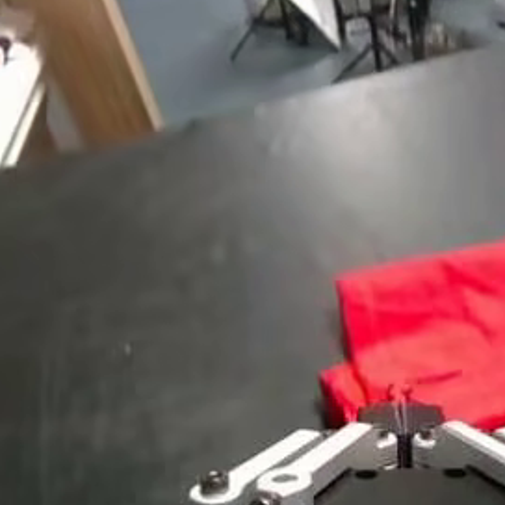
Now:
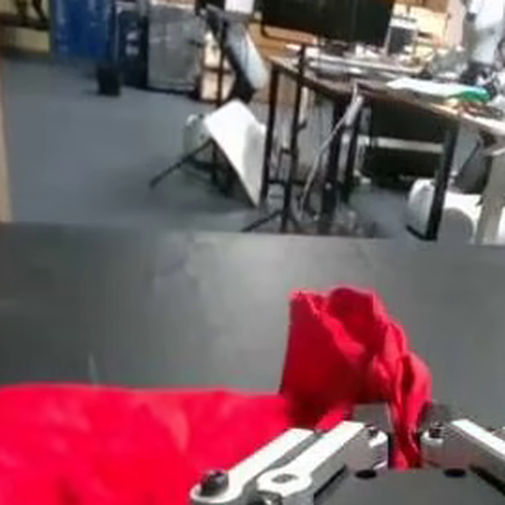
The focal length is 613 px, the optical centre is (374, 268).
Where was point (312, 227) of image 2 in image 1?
[407, 54]
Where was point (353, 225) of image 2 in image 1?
[443, 39]
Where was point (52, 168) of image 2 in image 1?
hidden
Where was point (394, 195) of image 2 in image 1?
out of view
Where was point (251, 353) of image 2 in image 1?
[489, 172]
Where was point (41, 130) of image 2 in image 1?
hidden
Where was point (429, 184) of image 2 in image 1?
out of view
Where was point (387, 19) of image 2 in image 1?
out of view
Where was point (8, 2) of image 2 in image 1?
out of view
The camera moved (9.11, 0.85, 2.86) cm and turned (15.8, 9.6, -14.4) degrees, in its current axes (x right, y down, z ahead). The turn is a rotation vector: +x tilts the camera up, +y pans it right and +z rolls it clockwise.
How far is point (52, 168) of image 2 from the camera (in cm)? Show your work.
Match in image 1: hidden, so can't triangulate
Depth ≈ 325.3 cm
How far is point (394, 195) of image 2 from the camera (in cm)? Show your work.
Match in image 1: out of view, so can't triangulate
Depth ≈ 379.9 cm
